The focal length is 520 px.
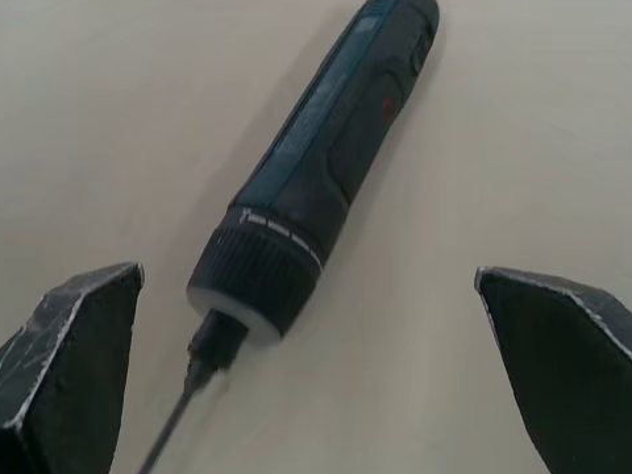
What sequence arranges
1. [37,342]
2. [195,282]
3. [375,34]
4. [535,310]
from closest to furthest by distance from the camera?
[37,342] → [535,310] → [195,282] → [375,34]

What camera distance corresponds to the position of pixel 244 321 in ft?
0.556

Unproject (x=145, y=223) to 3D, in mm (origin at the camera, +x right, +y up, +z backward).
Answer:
(-71, 6, -212)

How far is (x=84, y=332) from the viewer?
0.233ft

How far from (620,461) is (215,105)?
0.706 ft

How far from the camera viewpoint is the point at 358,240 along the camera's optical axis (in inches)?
7.90

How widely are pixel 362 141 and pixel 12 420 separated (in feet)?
0.533

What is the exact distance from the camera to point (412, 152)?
0.727 feet

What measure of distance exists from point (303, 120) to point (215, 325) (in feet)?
0.264

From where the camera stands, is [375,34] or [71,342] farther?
[375,34]

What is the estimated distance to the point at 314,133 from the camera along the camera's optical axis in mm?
187

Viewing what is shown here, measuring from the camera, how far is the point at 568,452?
79 millimetres

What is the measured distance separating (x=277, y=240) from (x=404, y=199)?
65mm

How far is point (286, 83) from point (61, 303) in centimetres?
19.7

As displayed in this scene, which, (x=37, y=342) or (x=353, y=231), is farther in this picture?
(x=353, y=231)

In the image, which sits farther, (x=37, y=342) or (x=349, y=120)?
(x=349, y=120)

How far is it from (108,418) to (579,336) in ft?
0.230

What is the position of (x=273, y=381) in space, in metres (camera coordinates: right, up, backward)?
(-0.014, -0.049, -0.176)

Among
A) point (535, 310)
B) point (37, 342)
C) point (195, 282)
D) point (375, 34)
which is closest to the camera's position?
point (37, 342)

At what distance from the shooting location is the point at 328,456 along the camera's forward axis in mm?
161

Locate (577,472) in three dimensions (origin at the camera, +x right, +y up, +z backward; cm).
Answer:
(3.7, -3.3, -7.7)

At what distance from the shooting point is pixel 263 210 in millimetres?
171

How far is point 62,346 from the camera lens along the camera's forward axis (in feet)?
0.211
